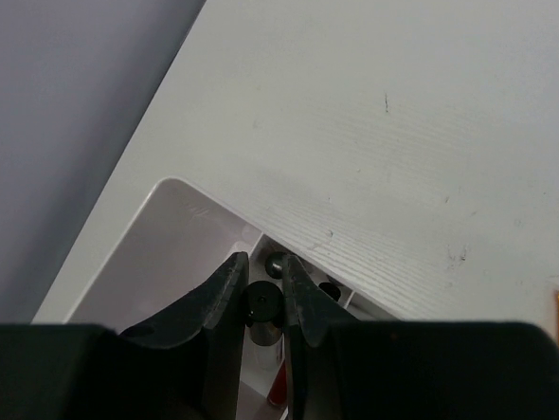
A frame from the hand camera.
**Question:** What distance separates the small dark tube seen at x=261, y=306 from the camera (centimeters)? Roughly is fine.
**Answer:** 12 centimeters

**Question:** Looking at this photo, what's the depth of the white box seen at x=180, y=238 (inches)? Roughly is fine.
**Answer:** 8 inches

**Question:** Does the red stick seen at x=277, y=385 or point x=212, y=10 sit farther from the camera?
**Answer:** Point x=212, y=10

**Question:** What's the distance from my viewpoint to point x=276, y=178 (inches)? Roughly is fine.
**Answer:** 12 inches

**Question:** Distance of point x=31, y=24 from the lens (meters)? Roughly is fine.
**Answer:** 0.25 meters

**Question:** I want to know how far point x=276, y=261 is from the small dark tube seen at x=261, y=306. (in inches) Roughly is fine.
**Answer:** 2 inches

